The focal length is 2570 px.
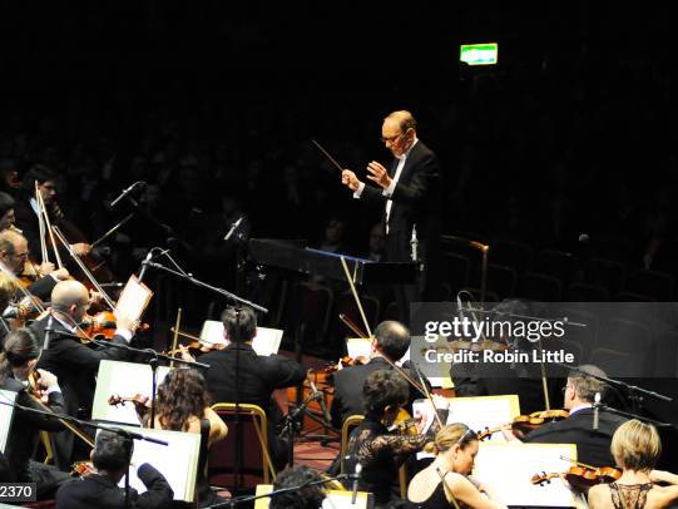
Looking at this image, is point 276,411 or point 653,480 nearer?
point 653,480

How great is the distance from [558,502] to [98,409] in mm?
2577

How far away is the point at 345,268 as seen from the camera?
15180 mm

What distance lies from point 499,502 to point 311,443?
530 centimetres

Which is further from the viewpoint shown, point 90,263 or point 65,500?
point 90,263

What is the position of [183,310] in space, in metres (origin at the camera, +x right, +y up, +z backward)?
(-1.37, -0.49, -22.70)

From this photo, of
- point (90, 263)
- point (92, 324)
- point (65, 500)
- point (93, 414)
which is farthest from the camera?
point (90, 263)

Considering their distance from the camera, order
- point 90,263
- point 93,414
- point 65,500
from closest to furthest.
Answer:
point 65,500
point 93,414
point 90,263

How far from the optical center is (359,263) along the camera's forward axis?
1518 centimetres

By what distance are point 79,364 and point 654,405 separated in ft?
12.3

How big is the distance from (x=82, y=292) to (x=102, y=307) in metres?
3.02

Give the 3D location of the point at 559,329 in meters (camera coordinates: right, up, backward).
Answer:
(1.40, -0.47, -16.25)

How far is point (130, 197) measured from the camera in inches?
696

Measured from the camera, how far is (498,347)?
1489 cm

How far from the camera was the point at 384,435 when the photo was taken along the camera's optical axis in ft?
38.9

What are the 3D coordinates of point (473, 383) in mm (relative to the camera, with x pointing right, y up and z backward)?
(754, -722, -14437)

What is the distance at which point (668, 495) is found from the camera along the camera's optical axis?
1105 centimetres

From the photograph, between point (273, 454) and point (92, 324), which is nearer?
point (273, 454)

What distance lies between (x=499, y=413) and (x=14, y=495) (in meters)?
2.62

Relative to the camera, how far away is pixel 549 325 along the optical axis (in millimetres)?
15991

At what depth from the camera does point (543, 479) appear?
11.5 m

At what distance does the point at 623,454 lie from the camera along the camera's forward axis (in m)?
11.0

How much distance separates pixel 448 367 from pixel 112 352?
2112 mm
